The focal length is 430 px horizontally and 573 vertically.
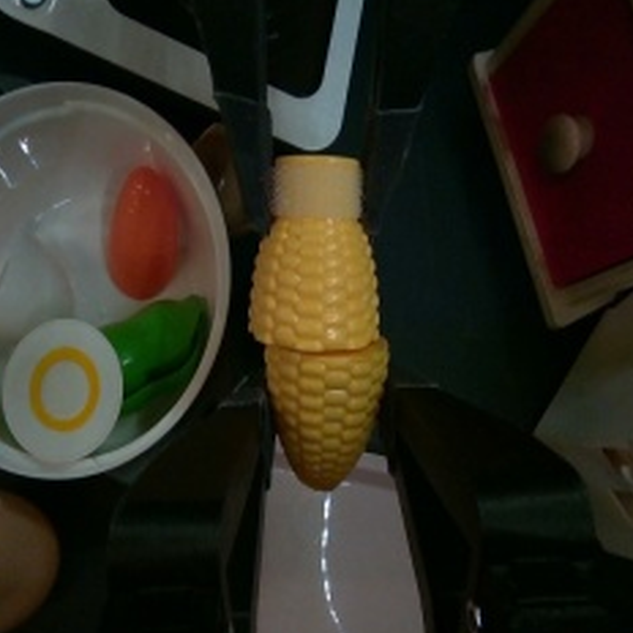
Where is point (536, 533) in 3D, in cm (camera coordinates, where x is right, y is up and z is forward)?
(3.7, -2.7, 7.2)

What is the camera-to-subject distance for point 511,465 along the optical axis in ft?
0.257

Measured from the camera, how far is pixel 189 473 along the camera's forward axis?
0.081m

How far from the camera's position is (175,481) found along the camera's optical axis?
7.8cm

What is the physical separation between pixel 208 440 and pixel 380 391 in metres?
0.053

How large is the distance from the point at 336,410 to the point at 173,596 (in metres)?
0.058

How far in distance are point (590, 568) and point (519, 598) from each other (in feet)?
0.046

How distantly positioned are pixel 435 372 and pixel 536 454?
22.0cm

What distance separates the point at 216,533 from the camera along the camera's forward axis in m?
0.070

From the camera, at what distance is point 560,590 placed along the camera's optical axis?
0.070m

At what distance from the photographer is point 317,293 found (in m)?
0.116

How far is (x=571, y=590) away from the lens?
70mm

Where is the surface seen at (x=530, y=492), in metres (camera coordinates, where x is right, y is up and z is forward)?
(0.036, -0.022, 0.073)

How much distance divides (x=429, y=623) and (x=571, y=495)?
0.148 ft

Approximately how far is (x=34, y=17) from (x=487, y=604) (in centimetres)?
33.1

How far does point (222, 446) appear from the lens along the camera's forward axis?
0.089m

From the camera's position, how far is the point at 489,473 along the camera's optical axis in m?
0.077

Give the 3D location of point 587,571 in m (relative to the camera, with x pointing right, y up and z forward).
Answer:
(0.045, -0.032, 0.072)
